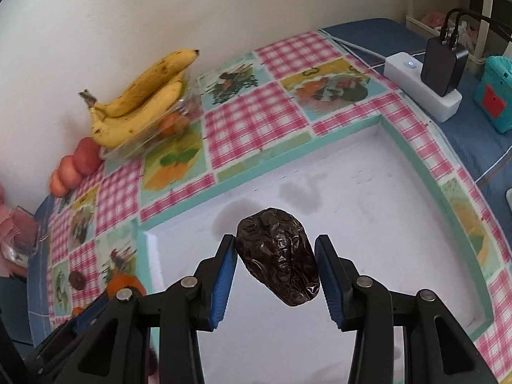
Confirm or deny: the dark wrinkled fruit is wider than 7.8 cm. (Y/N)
N

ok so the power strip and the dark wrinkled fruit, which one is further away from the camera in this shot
The power strip

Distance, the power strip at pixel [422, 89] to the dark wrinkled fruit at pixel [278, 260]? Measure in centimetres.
26.4 cm

